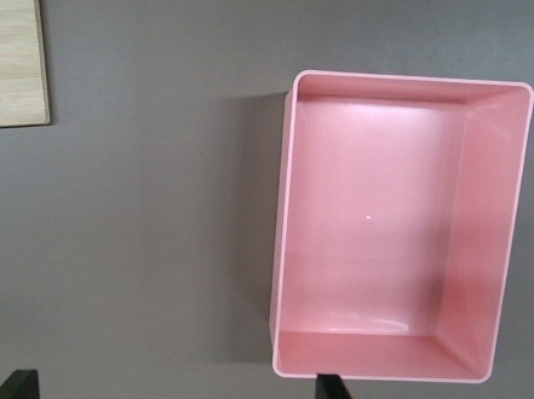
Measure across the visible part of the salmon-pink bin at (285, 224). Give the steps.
Physical span ≈ 32.2 cm
Edges: (390, 380), (410, 77)
Span in pixels = √((410 - 390)² + (380 - 77)²) = 304 px
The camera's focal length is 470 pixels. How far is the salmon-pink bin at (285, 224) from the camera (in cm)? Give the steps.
Distance from the camera = focal length · physical span / span in pixels = 470 · 32.2 / 304 = 49.8 cm
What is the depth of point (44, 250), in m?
0.578
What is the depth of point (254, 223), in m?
0.576
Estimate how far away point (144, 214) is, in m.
0.572
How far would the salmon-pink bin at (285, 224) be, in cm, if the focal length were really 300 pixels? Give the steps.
Distance from the camera = focal length · physical span / span in pixels = 300 · 32.2 / 304 = 31.8 cm
